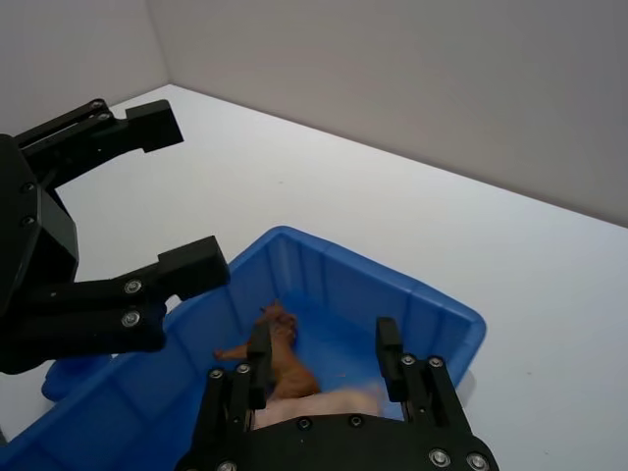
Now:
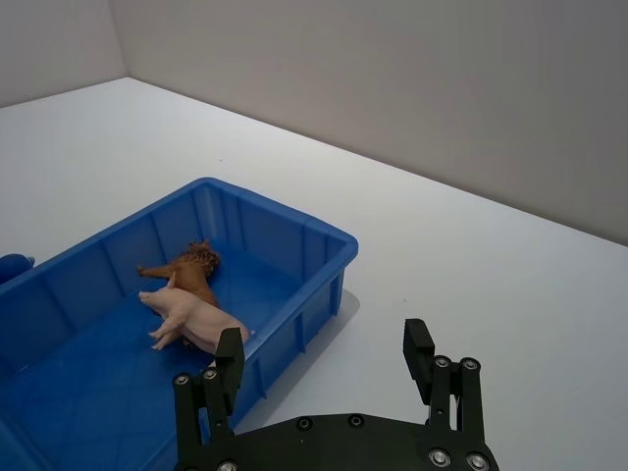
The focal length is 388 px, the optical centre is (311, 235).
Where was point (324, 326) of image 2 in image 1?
hidden
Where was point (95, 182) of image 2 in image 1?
[151, 217]
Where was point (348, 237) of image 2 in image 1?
[473, 315]
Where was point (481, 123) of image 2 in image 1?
[608, 132]
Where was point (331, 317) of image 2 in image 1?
hidden
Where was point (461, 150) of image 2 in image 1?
[576, 165]
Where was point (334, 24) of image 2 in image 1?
[412, 19]
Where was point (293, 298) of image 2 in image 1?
hidden
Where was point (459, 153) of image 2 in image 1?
[573, 168]
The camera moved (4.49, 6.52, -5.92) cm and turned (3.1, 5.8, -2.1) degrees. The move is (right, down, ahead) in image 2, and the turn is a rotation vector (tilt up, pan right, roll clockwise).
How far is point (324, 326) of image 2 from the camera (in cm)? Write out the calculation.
Match in image 1: hidden, so can't triangulate
Depth ≈ 32.8 cm
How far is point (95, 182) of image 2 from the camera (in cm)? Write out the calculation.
Match in image 1: (151, 217)
Lens distortion: small
With the camera's turn undone = (151, 217) rotated by (-3.1, -5.8, 2.1) degrees = (104, 231)
Shift in y = 231 - 182 = 49 px
Pixels from centre = 231 - 235 = -4 px
Depth = (focal length · move down - pixels from centre · move ahead) / shift = (388 · 6.52 - (-4) · (-5.92)) / 49 = (2529.76 - 23.68) / 49 = 2506.08 / 49 = 51.1 cm
